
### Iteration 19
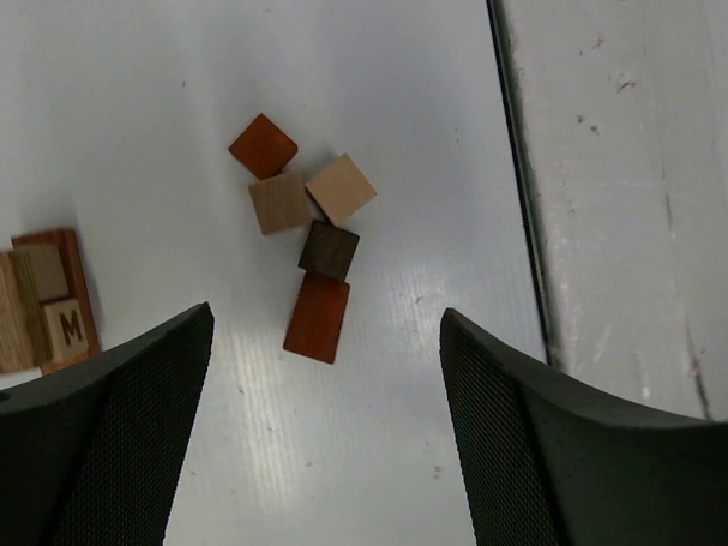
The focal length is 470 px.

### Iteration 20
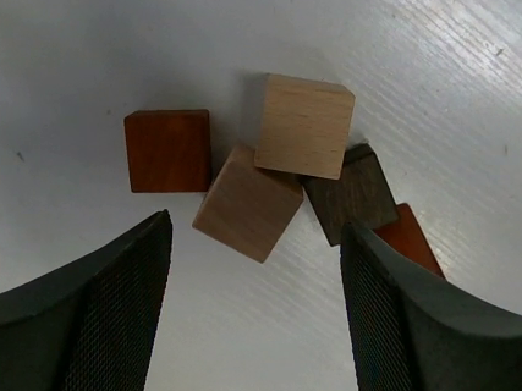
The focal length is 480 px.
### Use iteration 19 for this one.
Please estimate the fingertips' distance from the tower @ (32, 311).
16.9 cm.

